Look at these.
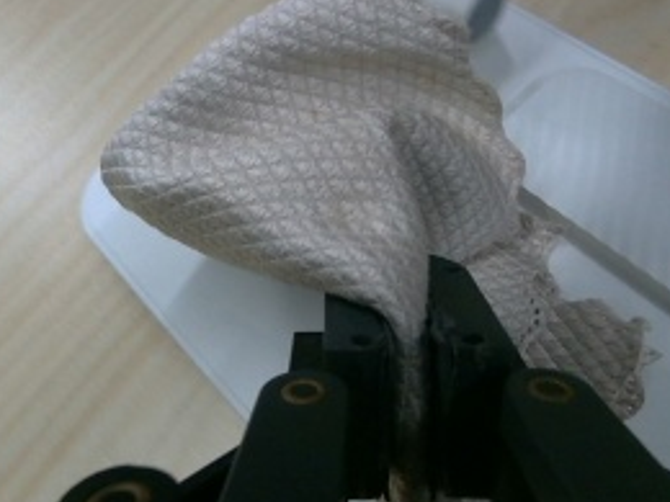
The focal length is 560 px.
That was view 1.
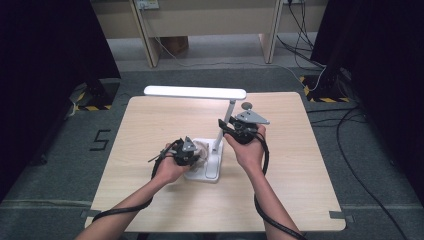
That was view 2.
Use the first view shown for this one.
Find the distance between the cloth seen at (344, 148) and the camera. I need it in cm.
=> 9.4 cm
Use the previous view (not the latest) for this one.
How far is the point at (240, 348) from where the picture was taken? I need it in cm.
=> 13.9 cm
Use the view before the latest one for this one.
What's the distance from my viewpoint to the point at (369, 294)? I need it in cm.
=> 8.6 cm
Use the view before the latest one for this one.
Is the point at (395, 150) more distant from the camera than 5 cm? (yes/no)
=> yes
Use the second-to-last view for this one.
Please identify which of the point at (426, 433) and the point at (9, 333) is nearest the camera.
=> the point at (426, 433)
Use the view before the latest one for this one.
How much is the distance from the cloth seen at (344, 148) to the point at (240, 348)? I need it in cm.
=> 6.6 cm
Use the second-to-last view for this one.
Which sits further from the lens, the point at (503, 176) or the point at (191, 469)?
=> the point at (191, 469)
